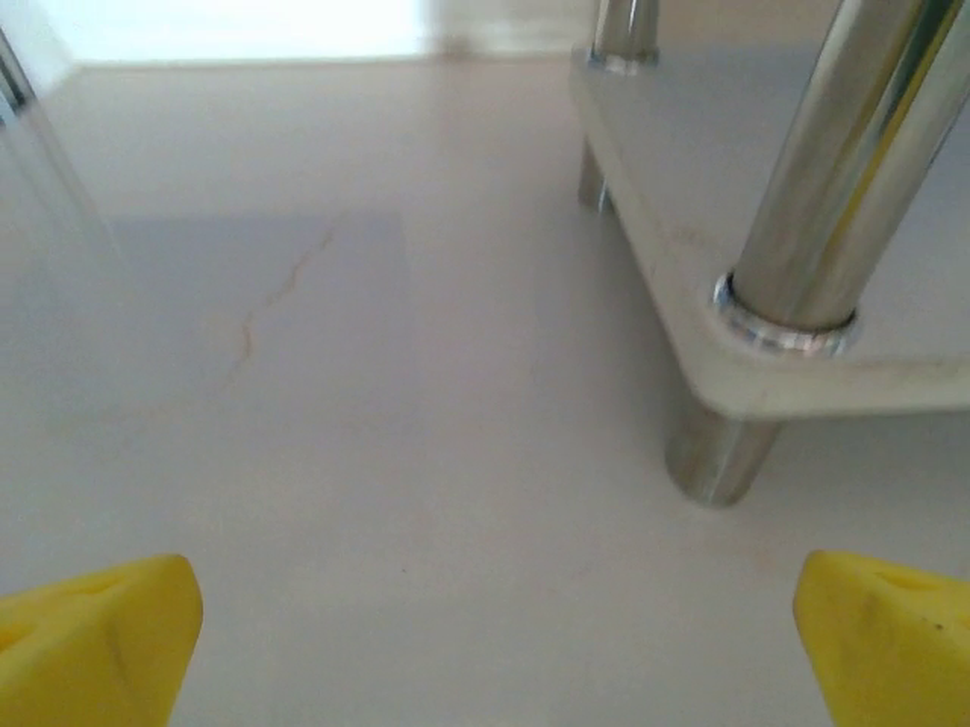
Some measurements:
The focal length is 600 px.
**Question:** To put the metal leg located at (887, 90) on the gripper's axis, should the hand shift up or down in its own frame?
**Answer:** up

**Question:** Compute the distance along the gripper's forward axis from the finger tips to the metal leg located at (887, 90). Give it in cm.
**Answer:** 2.9

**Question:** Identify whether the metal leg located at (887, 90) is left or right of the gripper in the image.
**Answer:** right

